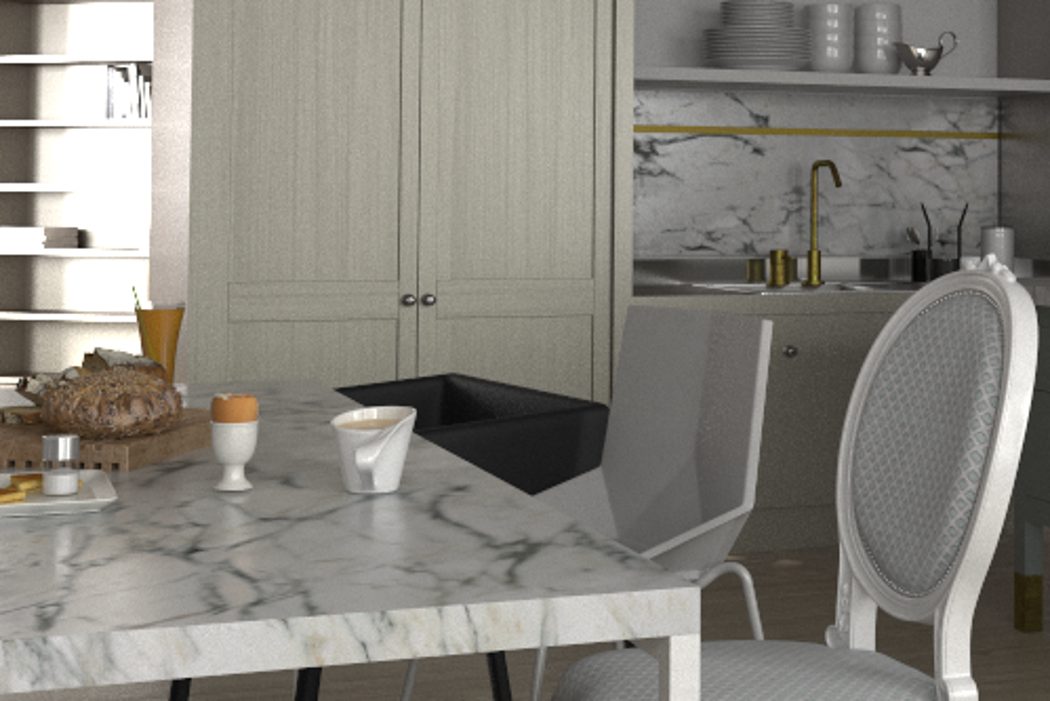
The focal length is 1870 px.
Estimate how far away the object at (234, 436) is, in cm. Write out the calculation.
Endpoints: (234, 393), (234, 492)
Physical size ~ 10.4 cm
Size in the image = 492 - 393 = 99 px
Distance from the camera = focal length * physical size / size in the image = 1870 * 10.4 / 99 = 196.4 cm
